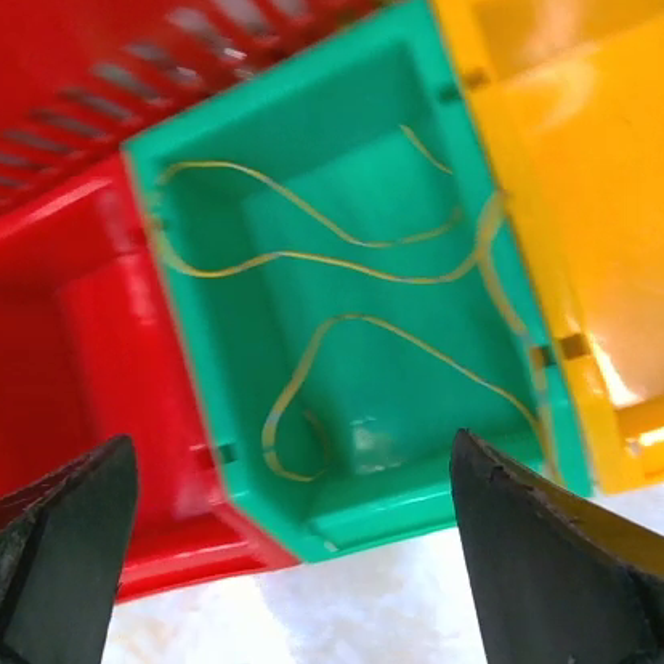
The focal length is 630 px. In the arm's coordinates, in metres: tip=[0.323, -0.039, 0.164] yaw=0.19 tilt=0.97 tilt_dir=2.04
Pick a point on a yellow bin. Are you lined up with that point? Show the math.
Yellow bin: at (648, 103)
Going straight down, the gripper lands at: (417, 421)
Gap right in the image ≈ 0.094 m
Gap up in the image ≈ 0.129 m
Image right, in the arm's axes = (cos(yaw), sin(yaw)) = (cos(0.19), sin(0.19)) = (0.982, 0.189)
Image up, in the arm's axes = (-sin(yaw), cos(yaw)) = (-0.189, 0.982)
Move = gap right · image right + gap up · image up = 0.094 · (0.982, 0.189) + 0.129 · (-0.189, 0.982) = (0.068, 0.144) m
Goal = tip + move = (0.323, -0.039) + (0.068, 0.144) = (0.391, 0.105) m
Distance to move = √(0.068² + 0.144²) = 0.159 m
Lined up (within 0.02 m)? 0.159 ≥ 0.02, so no
